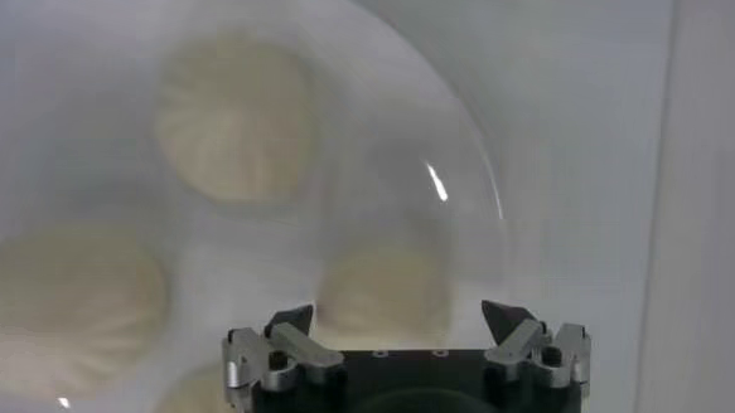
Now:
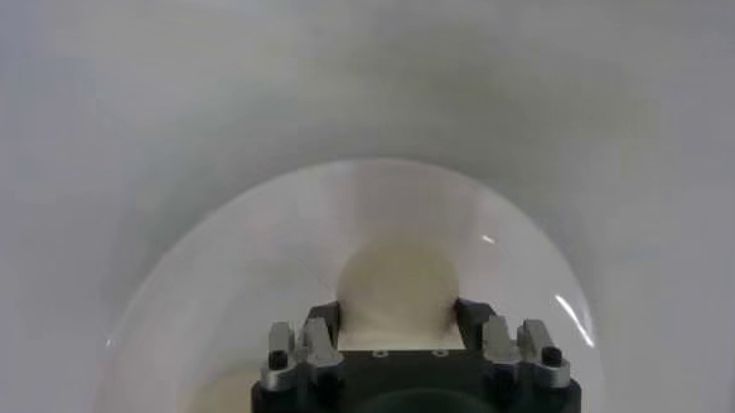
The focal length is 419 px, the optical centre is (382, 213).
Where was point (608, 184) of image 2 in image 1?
[516, 32]
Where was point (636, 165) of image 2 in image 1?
[547, 13]
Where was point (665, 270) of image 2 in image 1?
[581, 135]
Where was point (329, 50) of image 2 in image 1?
out of view
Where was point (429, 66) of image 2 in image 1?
out of view
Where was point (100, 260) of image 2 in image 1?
out of view
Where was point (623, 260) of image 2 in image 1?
[535, 120]
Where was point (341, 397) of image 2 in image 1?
on the gripper
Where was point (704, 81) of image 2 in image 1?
out of view
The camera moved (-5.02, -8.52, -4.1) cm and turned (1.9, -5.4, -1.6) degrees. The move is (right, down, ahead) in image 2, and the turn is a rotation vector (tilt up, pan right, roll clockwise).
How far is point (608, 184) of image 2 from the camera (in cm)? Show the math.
Same point in image 1: (516, 32)
Lens distortion: small
Corrected for the turn = (516, 32) rotated by (-1.9, 5.4, 1.6) degrees = (564, 47)
Disparity in y = 47 - 184 = -137 px
Pixels from centre = 47 - 213 = -166 px
Depth = (focal length * move down - pixels from centre * move ahead) / disparity = (419 * (-8.52) - (-166) * (-4.1)) / (-137) = (-3569.88 - 680.6) / (-137) = -4250.48 / (-137) = 31.0 cm
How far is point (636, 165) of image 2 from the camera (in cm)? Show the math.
Same point in image 1: (547, 13)
Lens distortion: small
Corrected for the turn = (547, 13) rotated by (-1.9, 5.4, 1.6) degrees = (597, 27)
Disparity in y = 27 - 165 = -138 px
Pixels from centre = 27 - 213 = -186 px
Depth = (focal length * move down - pixels from centre * move ahead) / disparity = (419 * (-8.52) - (-186) * (-4.1)) / (-138) = (-3569.88 - 762.6) / (-138) = -4332.48 / (-138) = 31.4 cm
